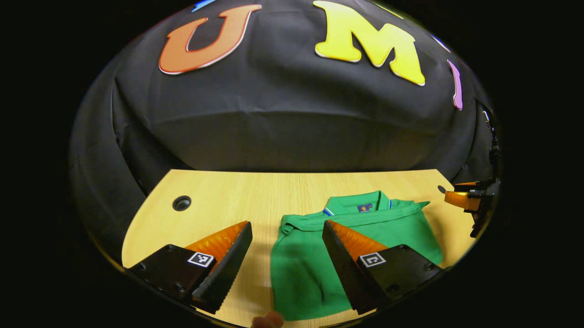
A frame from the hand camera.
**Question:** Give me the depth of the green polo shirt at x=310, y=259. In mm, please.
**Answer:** 182 mm

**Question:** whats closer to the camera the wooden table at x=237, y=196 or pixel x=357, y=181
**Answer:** the wooden table at x=237, y=196

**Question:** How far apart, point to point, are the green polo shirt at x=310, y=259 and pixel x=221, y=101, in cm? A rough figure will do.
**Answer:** 38 cm

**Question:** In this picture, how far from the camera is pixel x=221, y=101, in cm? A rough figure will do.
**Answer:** 26 cm

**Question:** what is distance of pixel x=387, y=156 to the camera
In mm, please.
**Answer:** 371 mm

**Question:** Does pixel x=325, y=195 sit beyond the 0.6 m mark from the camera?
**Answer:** no

